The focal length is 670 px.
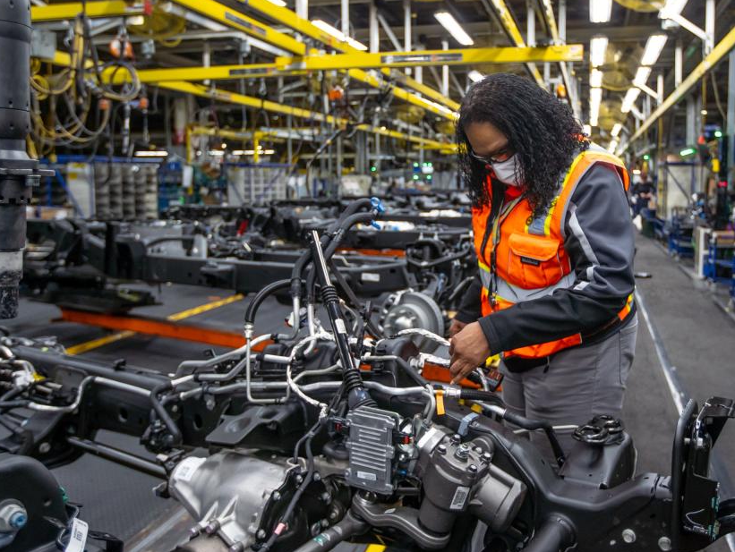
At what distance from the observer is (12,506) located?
1.46 m

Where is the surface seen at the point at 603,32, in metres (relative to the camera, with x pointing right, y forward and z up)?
(4.16, 11.57, 4.28)

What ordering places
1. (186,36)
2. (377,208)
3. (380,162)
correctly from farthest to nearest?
(380,162) → (186,36) → (377,208)

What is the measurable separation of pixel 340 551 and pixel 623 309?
1.55 metres

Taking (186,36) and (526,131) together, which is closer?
(526,131)

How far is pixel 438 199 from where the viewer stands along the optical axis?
1445cm

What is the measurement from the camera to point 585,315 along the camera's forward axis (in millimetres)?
1814

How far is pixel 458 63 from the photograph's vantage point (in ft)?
26.9

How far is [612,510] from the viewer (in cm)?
161

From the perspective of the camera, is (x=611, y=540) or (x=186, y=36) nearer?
(x=611, y=540)

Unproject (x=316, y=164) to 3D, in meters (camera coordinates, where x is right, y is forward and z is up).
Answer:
(-2.06, 27.17, 4.54)

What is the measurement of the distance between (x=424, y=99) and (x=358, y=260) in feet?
29.1

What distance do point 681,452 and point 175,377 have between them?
181 cm

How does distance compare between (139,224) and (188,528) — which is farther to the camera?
(139,224)

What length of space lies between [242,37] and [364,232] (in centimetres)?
283

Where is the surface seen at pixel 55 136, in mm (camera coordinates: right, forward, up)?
(-3076, 6697, 1378)

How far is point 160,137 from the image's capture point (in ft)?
69.4

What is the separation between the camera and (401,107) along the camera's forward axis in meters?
15.8

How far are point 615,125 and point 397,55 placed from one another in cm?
1990

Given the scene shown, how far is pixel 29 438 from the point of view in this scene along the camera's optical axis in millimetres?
2630

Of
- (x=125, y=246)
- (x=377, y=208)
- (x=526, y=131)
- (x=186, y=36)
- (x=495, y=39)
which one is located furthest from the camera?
(x=495, y=39)

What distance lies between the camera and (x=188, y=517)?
120 inches

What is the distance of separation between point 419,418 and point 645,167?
27.2 metres
